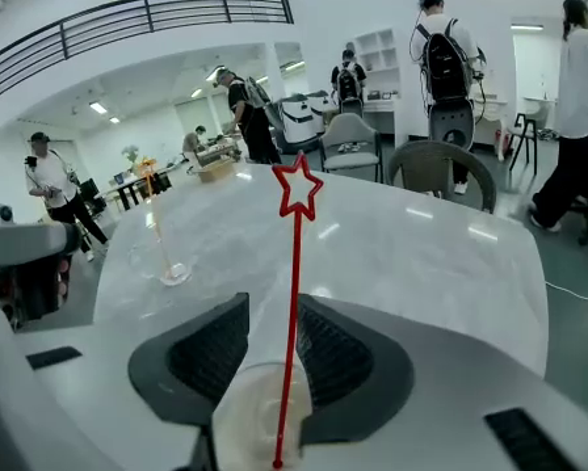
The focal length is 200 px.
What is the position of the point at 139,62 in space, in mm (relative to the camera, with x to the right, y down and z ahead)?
(-2346, -2572, 1756)

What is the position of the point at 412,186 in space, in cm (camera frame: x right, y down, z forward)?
(63.6, -23.6, 96.5)

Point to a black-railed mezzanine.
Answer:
[135,12]

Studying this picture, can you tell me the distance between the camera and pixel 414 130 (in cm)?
278.8

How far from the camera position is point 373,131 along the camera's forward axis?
4.820ft

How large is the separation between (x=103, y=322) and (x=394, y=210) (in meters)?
0.60

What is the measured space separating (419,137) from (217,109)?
14.938 feet

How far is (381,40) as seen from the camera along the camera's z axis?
6.937ft

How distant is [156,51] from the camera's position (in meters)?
1.82

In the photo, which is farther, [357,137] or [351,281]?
[357,137]

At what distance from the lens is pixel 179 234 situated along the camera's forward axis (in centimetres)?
46.8

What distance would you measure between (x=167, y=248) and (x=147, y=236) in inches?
5.60

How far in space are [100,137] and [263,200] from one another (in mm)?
5395

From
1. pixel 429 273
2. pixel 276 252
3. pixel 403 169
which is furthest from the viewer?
pixel 403 169

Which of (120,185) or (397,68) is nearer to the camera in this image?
(120,185)

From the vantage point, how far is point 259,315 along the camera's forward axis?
10.30 inches

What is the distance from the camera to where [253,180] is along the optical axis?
68.0 centimetres

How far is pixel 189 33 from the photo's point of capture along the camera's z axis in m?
1.94
